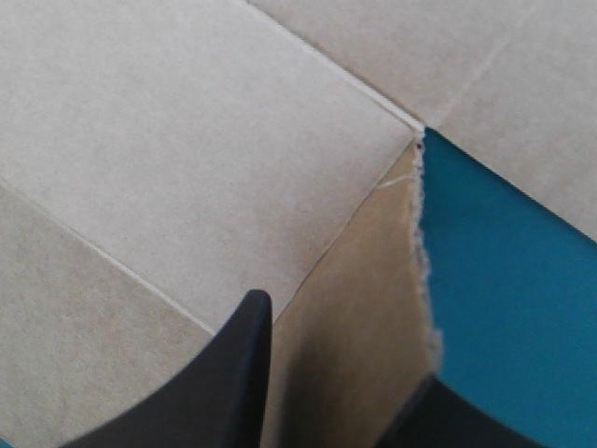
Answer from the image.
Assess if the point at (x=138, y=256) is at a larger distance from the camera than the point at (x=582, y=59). Yes.
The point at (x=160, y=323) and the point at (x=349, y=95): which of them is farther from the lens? point at (x=160, y=323)
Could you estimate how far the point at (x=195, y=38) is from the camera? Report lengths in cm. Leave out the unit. 13.8
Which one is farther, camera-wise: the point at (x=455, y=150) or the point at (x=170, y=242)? point at (x=170, y=242)
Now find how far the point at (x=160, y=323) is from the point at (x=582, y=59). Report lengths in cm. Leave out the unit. 16.5
